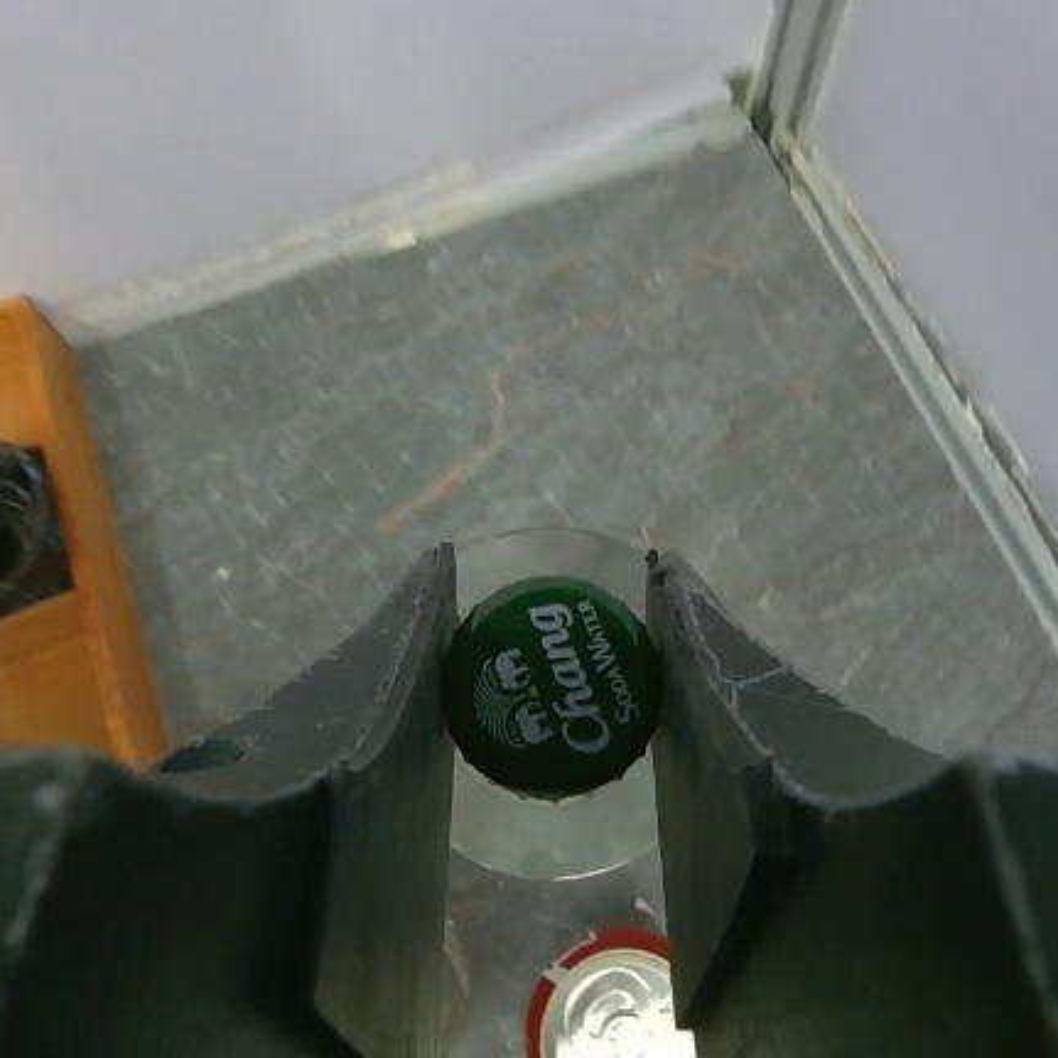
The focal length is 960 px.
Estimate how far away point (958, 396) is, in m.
0.542
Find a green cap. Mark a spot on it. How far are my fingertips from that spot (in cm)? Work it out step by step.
Where the fingertips would meet: pixel (557, 580), depth ≈ 14.9 cm
Green cap: pixel (551, 671), depth ≈ 11.7 cm
Forward = object depth − fingertip depth = 11.7 − 14.9 = -3.2 cm
Right of the fingertips ≈ 0.0 cm
Down from the fingertips ≈ 0.7 cm
Straight-line distance = √(forward² + right² + down²) = √((-3.2)² + 0.0² + 0.7²) = 3.3 cm
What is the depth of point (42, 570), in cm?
41.6
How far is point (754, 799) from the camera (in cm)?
6.2
